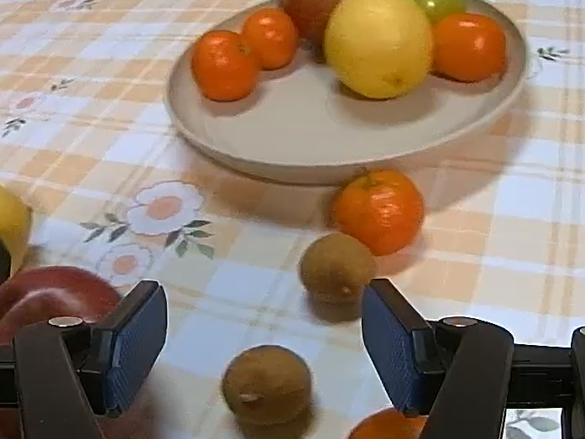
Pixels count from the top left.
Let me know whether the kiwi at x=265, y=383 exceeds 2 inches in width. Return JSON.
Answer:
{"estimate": false}
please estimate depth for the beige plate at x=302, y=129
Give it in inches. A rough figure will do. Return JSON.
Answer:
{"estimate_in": 13}
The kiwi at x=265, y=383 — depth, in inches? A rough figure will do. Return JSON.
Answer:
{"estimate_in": 7}
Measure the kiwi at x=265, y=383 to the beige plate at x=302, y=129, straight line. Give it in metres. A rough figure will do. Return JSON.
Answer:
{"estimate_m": 0.16}
